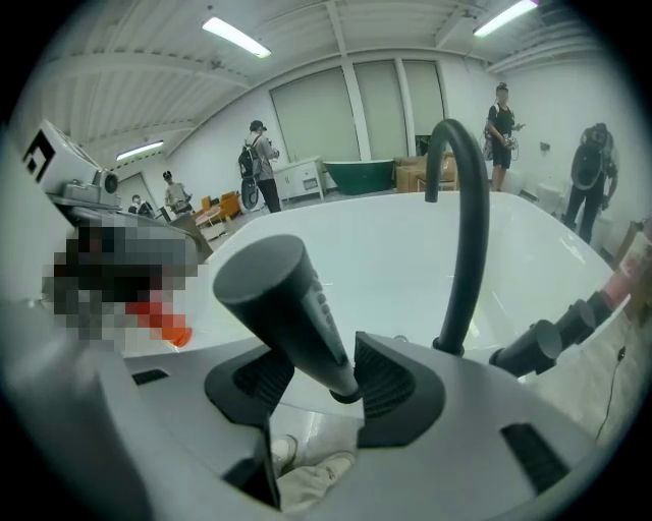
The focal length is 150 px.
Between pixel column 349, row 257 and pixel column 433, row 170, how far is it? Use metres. That's roughly 0.635 metres.
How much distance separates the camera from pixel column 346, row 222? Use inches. Roughly 29.0 inches from the viewpoint.
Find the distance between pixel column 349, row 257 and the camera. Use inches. Roughly 32.0 inches from the viewpoint.
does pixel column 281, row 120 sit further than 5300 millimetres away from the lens No.
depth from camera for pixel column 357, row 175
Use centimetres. It's roughly 247.0 centimetres from the lens.
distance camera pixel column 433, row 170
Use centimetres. The camera is 19.6 centimetres from pixel column 433, row 170.
